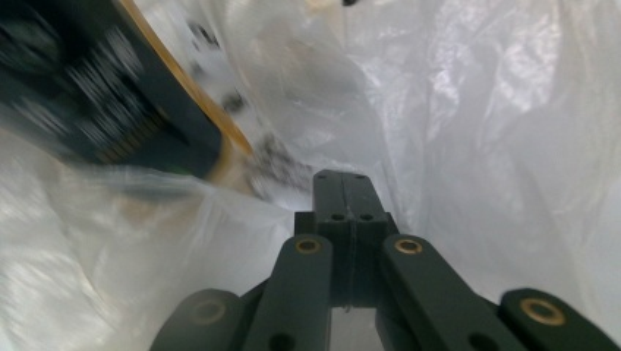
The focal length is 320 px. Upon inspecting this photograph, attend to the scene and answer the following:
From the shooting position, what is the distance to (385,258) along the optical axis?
0.066 m

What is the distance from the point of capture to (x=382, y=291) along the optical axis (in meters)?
0.071

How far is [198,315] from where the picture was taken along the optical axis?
5.2cm

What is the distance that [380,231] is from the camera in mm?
78

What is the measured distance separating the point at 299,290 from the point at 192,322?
0.059ft

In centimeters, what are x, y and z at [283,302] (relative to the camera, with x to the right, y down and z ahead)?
(-0.4, 2.1, 5.3)

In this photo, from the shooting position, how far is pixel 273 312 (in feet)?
0.167

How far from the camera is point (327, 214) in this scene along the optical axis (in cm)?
8.1

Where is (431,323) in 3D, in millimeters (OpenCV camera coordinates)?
(19, 23, 48)

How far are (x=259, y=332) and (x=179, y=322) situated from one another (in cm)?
1.4

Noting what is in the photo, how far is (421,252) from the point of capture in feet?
0.220

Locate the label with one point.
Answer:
[94,95]

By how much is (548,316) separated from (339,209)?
0.152 feet

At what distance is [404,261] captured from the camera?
0.063m
